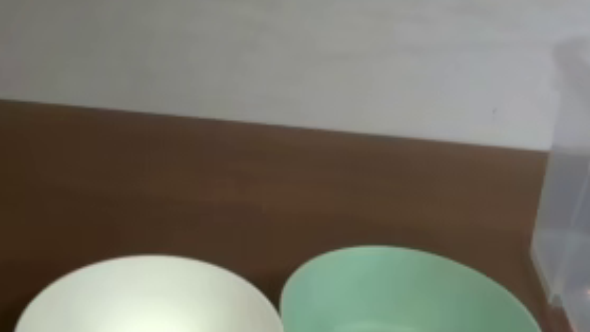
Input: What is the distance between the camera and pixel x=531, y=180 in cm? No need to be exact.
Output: About 58 cm.
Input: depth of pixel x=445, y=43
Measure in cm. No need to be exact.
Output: About 60 cm.
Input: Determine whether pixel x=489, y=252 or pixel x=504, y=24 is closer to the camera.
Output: Pixel x=489, y=252.
